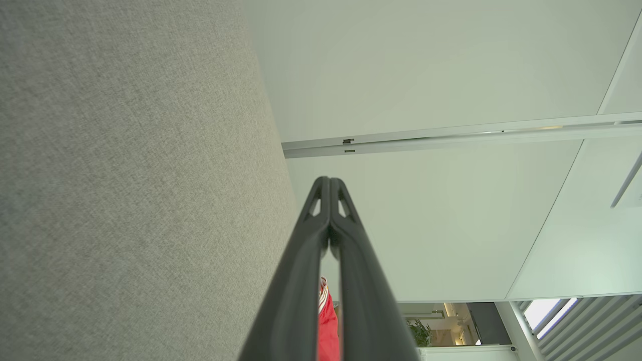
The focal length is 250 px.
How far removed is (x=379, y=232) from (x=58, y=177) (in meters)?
0.886

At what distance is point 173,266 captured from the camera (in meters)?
0.176

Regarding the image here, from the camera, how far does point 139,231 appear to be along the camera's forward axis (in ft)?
0.492

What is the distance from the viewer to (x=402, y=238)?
90.3 centimetres

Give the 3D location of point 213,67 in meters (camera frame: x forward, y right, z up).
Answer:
(0.237, -0.106, 0.103)

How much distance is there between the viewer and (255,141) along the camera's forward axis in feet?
1.081

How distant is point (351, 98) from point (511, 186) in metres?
0.575

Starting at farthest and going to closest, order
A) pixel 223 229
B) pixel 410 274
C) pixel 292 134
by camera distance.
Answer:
pixel 410 274 > pixel 292 134 > pixel 223 229

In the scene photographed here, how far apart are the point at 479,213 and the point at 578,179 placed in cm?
31.2

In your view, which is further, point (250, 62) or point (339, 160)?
point (339, 160)

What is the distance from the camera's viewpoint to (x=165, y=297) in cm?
16.7

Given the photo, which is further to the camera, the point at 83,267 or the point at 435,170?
the point at 435,170

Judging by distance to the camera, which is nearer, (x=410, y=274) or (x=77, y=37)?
(x=77, y=37)

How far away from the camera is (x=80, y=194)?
119 mm

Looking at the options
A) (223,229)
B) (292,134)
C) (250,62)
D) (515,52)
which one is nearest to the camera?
(223,229)

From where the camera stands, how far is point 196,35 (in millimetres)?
213

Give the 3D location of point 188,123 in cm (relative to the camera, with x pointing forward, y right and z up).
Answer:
(19.8, -10.9, 4.0)

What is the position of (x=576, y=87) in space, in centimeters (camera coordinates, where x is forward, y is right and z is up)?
(55.6, 61.6, 20.4)

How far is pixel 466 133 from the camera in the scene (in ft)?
2.133

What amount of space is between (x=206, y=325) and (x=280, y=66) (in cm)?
59.8

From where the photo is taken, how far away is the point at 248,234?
28.5 cm

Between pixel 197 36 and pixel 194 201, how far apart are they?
0.485 feet

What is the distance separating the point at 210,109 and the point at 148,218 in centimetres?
11.6
